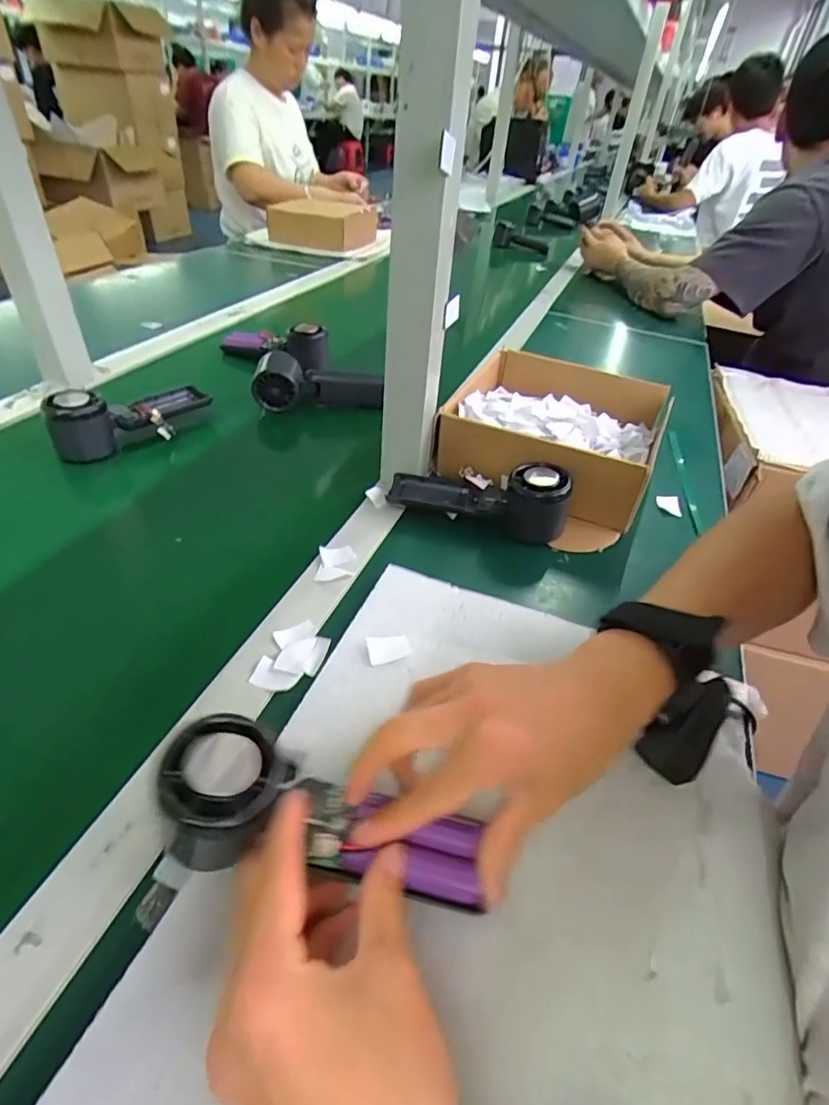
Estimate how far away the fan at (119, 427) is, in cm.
57.9
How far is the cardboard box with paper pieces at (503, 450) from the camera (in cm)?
59.6
